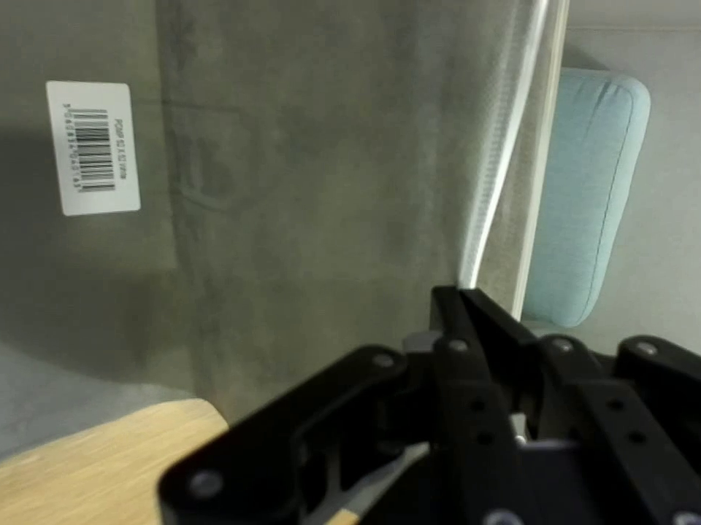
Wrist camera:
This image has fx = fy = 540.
Operator: What distance is the surface at column 699, row 292 from the camera at? (in m) Number only.
Robot: 1.077
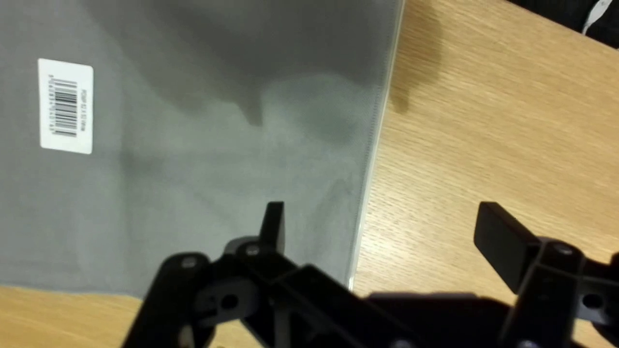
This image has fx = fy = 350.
Operator: What distance is the surface at column 376, row 153 from the camera at? (in m) Number only.
Robot: 0.250
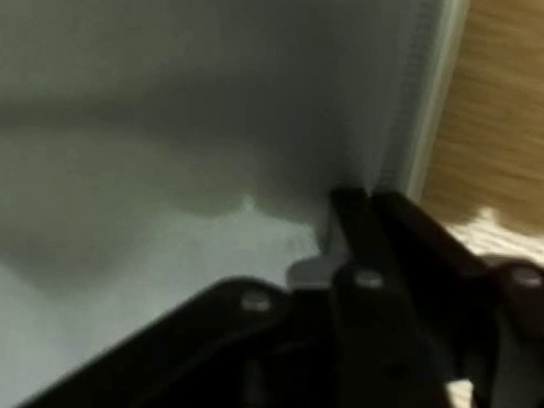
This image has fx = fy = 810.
Operator: What distance is the surface at column 228, row 13 from the camera at? (in m) Number only.
Robot: 0.156
